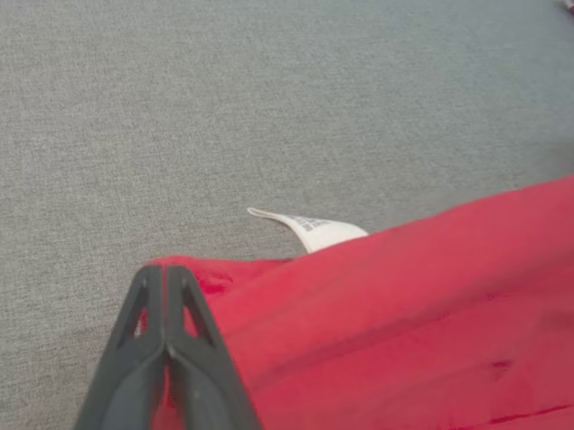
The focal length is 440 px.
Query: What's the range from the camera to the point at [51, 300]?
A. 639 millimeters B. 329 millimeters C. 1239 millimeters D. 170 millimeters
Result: D
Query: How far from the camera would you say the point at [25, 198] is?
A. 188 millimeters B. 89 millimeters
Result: A
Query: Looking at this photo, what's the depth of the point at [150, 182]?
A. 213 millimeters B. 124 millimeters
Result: A
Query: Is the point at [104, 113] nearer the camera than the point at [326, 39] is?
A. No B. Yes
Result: B
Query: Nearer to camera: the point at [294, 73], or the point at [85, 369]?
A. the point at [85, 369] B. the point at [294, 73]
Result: A
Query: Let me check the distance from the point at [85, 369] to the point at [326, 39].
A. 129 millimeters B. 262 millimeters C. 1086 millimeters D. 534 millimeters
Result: B
